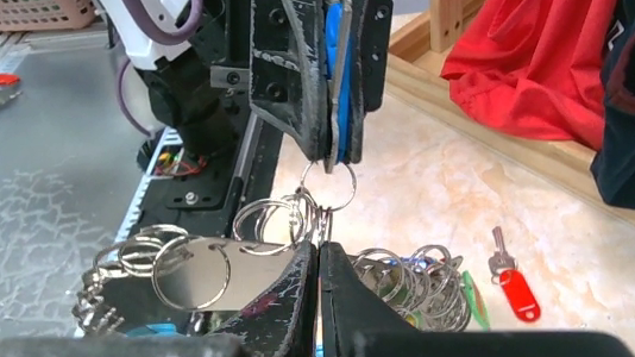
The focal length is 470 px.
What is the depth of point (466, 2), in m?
0.621
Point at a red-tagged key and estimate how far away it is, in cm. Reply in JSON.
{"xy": [514, 287], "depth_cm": 40.3}
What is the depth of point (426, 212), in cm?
47.2
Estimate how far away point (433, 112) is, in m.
0.546
